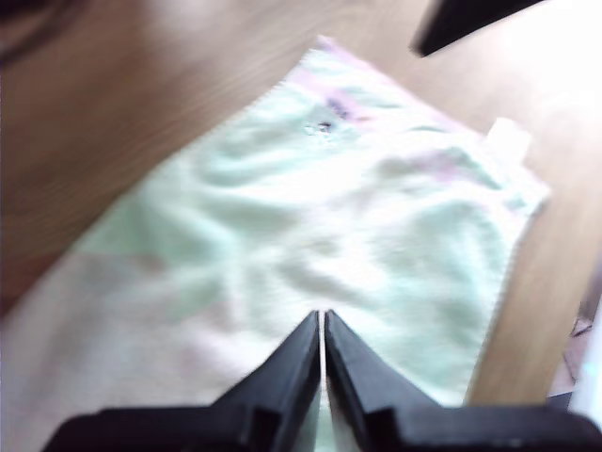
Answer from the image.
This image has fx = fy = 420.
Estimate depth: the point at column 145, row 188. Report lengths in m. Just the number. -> 0.262
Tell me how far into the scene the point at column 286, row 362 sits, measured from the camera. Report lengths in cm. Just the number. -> 9.7
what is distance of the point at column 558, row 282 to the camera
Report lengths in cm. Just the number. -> 32.1
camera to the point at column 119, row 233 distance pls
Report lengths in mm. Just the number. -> 247
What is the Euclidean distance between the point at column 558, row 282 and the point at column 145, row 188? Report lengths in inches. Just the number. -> 11.8
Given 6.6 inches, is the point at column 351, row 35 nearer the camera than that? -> No.
